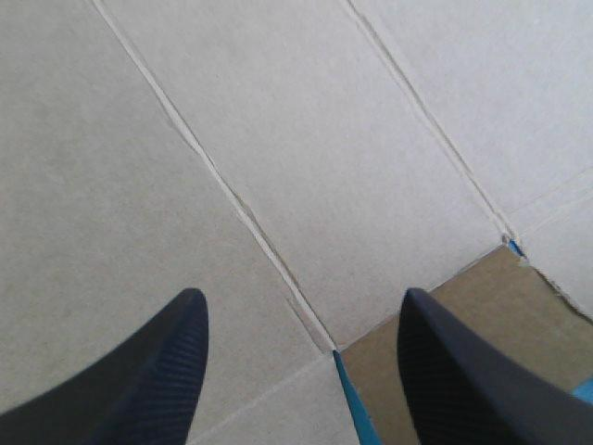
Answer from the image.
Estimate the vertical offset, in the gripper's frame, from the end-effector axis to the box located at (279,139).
Up: 2.2 cm.
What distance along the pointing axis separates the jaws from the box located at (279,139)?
11.8 cm.
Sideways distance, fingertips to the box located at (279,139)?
Left: 1.0 cm.
